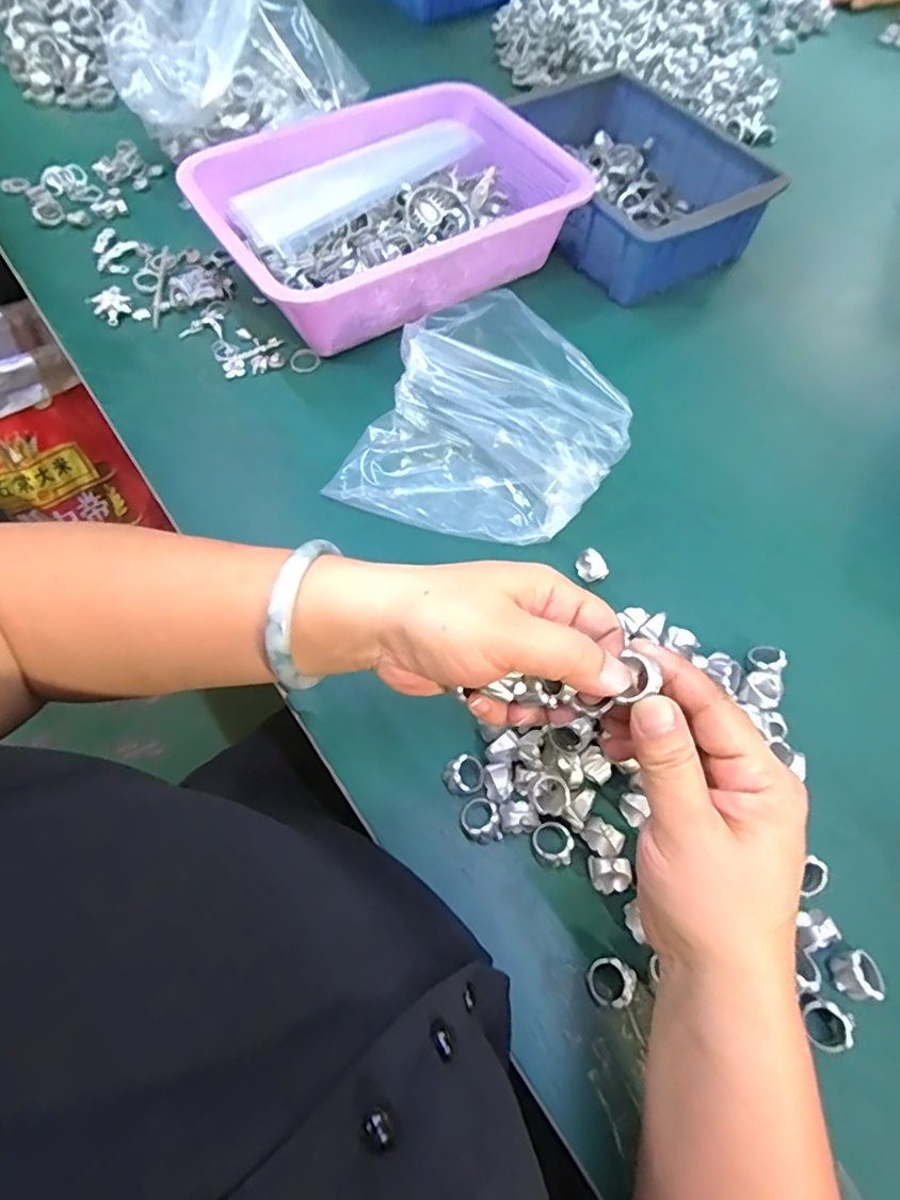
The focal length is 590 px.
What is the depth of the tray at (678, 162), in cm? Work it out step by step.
Edge pixels: (509, 100), (741, 255)
Actual span ≈ 27.5 cm
Span in pixels = √((741 - 509)² + (255 - 100)²) = 279 px
Depth = focal length · actual span / span in pixels = 590 · 27.5 / 279 = 58.2 cm
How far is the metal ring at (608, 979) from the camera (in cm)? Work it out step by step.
Edge pixels: (612, 956), (612, 1009)
Actual span ≈ 2.6 cm
Span in pixels = 1009 - 956 = 53 px
Depth = focal length · actual span / span in pixels = 590 · 2.6 / 53 = 28.9 cm
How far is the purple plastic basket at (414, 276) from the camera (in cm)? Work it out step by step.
Edge pixels: (243, 273), (557, 143)
Actual span ≈ 30.3 cm
Span in pixels = √((557 - 243)² + (273 - 143)²) = 340 px
Depth = focal length · actual span / span in pixels = 590 · 30.3 / 340 = 52.6 cm
